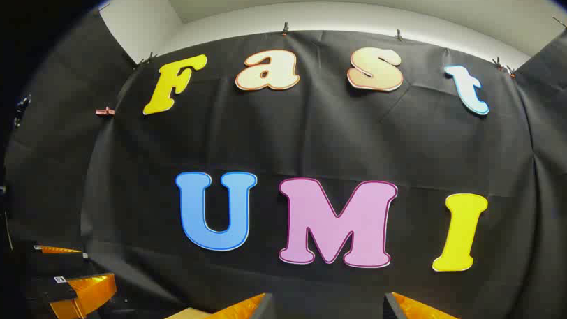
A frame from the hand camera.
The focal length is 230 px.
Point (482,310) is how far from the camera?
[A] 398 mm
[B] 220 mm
[A]
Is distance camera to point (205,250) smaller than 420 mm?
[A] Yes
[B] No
[B]
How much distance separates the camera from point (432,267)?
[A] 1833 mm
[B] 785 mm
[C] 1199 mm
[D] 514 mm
[D]
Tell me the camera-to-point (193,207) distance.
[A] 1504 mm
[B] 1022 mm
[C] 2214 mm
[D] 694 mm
[D]
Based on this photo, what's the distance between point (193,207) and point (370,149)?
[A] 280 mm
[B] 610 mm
[B]
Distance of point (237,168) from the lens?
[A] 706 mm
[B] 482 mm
[A]
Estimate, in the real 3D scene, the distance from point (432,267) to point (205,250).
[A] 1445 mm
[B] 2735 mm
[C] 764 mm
[C]
